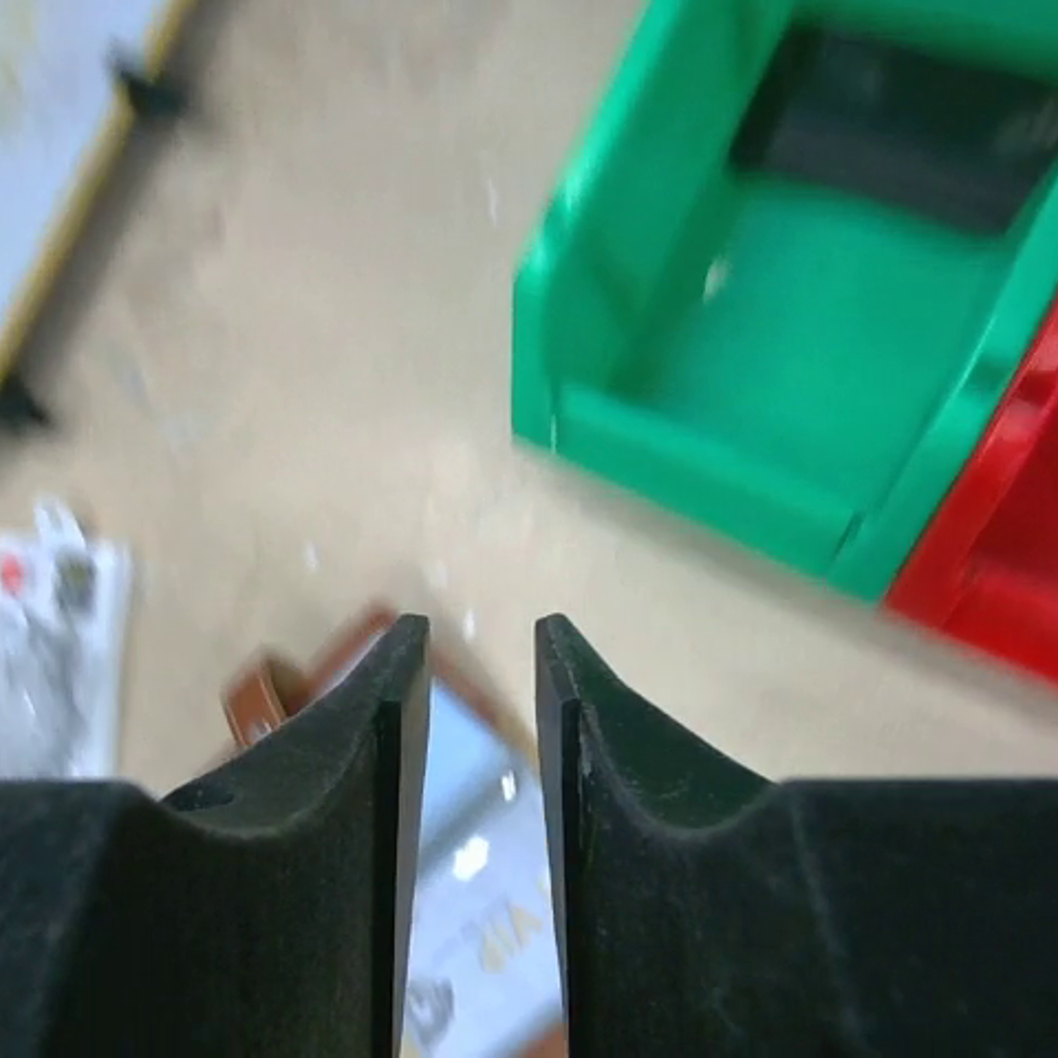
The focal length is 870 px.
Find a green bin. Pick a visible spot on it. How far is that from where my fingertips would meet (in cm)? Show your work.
Where the fingertips would meet: at (481, 632), depth ≈ 15.0 cm
Green bin: at (779, 353), depth ≈ 28.0 cm
Ahead = object depth - fingertip depth = 28.0 - 15.0 = 13.0 cm
Right of the fingertips ≈ 9.5 cm
Down from the fingertips ≈ -7.6 cm
Total distance = sqrt(ahead^2 + right^2 + down^2) = sqrt(13.0^2 + 9.5^2 + (-7.6)^2) = 17.8 cm
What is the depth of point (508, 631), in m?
0.308
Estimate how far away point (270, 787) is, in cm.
7.6
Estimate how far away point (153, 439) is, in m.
0.371
